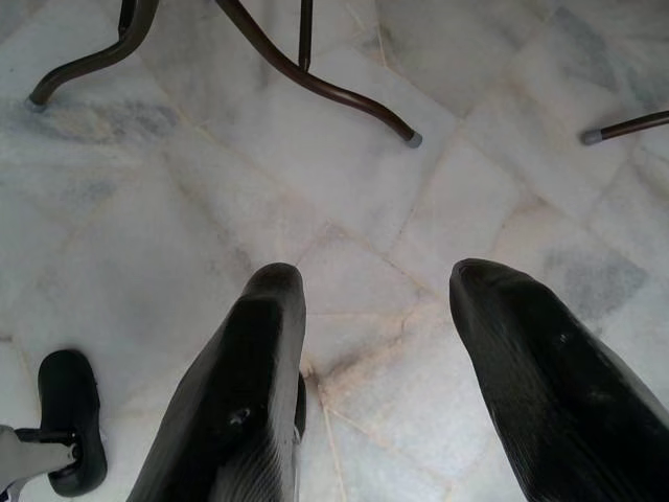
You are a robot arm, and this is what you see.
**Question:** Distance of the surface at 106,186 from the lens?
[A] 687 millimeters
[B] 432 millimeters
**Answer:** [A]

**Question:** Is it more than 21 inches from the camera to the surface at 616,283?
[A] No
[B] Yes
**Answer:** [B]

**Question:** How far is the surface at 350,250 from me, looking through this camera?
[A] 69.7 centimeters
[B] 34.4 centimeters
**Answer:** [A]

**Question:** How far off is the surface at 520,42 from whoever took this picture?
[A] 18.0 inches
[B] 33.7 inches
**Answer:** [B]

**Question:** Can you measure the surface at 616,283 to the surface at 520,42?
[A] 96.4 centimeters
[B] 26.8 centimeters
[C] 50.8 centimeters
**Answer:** [C]

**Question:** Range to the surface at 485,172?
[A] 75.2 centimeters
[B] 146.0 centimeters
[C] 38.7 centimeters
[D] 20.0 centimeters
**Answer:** [A]

